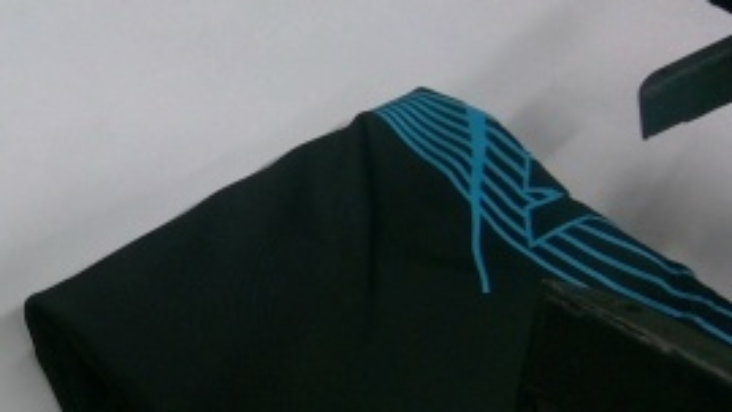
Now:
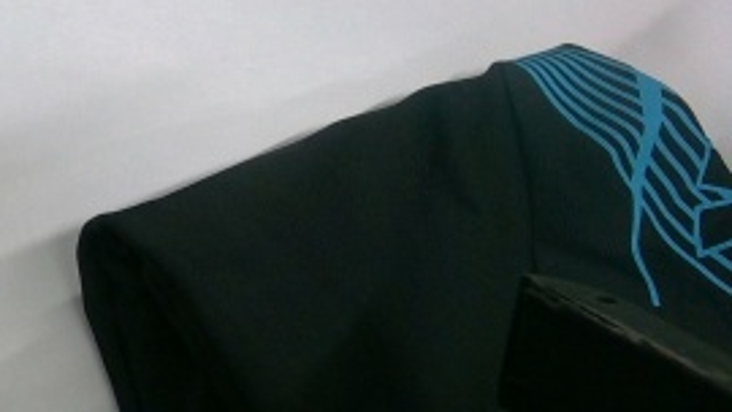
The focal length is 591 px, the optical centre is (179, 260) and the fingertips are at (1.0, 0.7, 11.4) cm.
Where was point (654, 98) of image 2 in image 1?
[479, 127]
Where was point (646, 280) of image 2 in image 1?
[481, 274]
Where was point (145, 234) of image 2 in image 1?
[64, 305]
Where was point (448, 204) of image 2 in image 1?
[303, 240]
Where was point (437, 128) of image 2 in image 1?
[303, 178]
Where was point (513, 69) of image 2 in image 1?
[372, 117]
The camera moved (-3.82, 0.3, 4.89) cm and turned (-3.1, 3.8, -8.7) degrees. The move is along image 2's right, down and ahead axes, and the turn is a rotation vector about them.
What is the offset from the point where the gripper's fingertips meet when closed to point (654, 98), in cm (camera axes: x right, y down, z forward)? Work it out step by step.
Same point in image 1: (479, 127)
Lens distortion: small
Without the rotation = (479, 127) rotated by (3.1, -3.8, 8.7) degrees = (453, 141)
Shift in x = 453 - 654 = -201 px
Pixels from centre = 453 - 179 = 274 px
Depth = (focal length * move right - pixels from centre * move ahead) / shift = (591 * (-3.82) - 274 * 4.89) / (-201) = (-2257.62 - 1339.86) / (-201) = -3597.48 / (-201) = 17.9 cm
Right of the camera ~ 14.6 cm
Down from the camera ~ -5.0 cm
From the fingertips = (right, down, depth) - fingertips = (14.6, -5.0, 17.9) - (1.0, 0.7, 11.4) = (13.6, -5.7, 6.5) cm
Between the fingers? no
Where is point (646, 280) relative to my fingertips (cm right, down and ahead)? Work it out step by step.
Same point in image 1: (481, 274)
Lens distortion: small
Without the rotation = (481, 274) rotated by (3.1, -3.8, 8.7) degrees = (430, 283)
Shift in x = 430 - 646 = -216 px
Pixels from centre = 430 - 179 = 251 px
Depth = (focal length * move right - pixels from centre * move ahead) / shift = (591 * (-3.82) - 251 * 4.89) / (-216) = (-2257.62 - 1227.39) / (-216) = -3485.01 / (-216) = 16.1 cm
Right of the camera ~ 12.9 cm
Down from the camera ~ 0.6 cm
From the fingertips = (right, down, depth) - fingertips = (12.9, 0.6, 16.1) - (1.0, 0.7, 11.4) = (11.9, -0.1, 4.7) cm
Between the fingers? no
